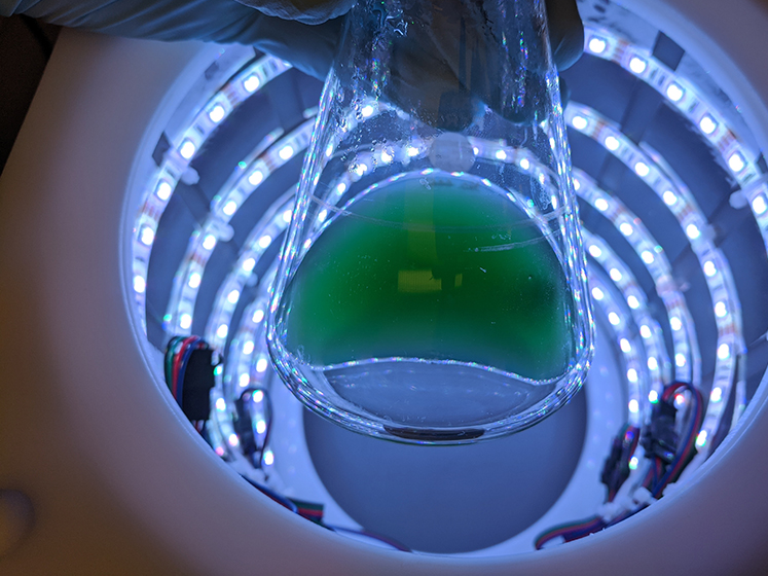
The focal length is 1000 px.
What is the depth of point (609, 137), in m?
0.36
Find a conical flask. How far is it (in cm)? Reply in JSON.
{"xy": [437, 228], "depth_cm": 26.4}
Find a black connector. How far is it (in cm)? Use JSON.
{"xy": [197, 384], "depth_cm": 31.1}
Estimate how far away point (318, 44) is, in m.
0.30
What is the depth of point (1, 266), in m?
0.25
